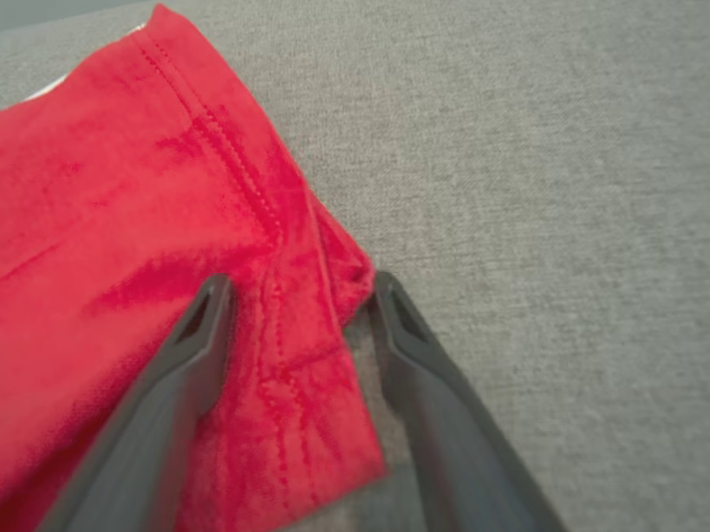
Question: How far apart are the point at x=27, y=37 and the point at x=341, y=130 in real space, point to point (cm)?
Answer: My estimate is 20.0 cm.

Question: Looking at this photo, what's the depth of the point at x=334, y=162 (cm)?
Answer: 13.6 cm or so.

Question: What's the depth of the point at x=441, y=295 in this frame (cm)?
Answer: The camera is 11.2 cm from the point at x=441, y=295.

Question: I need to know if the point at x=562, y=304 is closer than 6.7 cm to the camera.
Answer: no

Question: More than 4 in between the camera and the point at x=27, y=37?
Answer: yes

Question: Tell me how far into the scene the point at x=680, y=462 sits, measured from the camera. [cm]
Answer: 9.5 cm or so.

